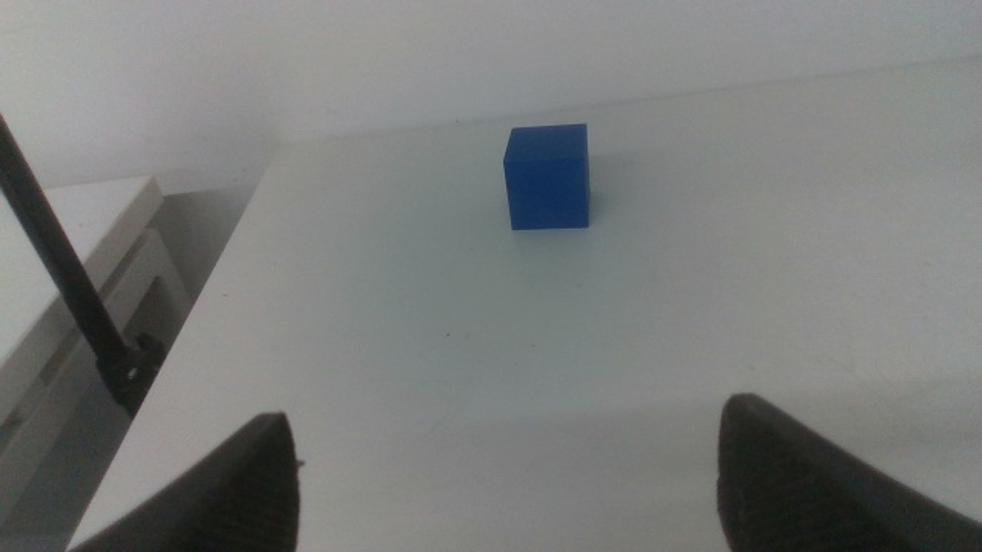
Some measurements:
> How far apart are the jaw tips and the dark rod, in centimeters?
Approximately 39.0 centimetres.
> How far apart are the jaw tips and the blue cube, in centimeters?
Approximately 30.5 centimetres.
